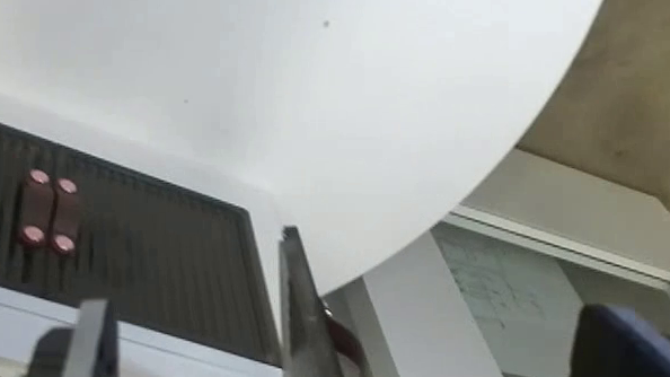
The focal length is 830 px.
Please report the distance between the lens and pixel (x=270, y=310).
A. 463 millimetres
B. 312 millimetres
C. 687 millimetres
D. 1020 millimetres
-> C
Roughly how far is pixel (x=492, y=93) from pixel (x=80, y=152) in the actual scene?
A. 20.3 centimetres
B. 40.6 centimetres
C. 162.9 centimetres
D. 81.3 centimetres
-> B
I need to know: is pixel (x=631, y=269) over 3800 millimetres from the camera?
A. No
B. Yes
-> A
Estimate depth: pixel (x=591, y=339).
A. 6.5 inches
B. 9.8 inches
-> A
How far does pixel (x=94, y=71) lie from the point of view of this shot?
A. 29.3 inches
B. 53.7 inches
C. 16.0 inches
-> A
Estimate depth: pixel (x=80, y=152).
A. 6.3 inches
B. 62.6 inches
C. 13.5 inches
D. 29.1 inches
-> D
